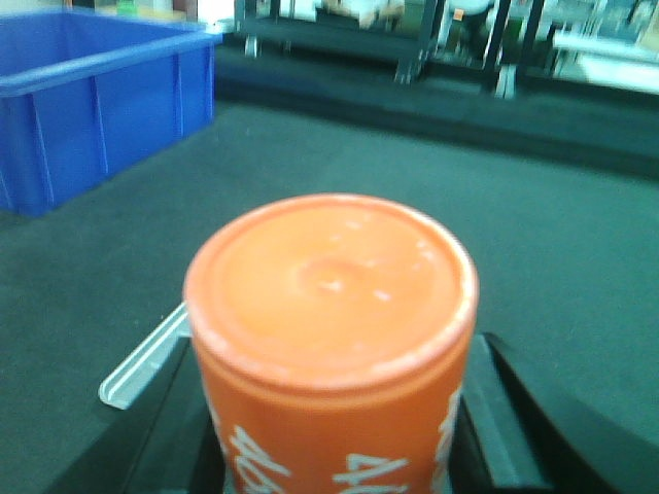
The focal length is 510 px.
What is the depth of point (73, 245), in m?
0.585
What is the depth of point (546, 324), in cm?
53.8
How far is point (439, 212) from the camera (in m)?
0.736
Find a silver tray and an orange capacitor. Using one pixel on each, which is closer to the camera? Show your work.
Silver tray: at (145, 368), depth ≈ 43.7 cm
Orange capacitor: at (330, 298), depth ≈ 7.5 cm
Compare the depths: 7.5 < 43.7
Closer: orange capacitor
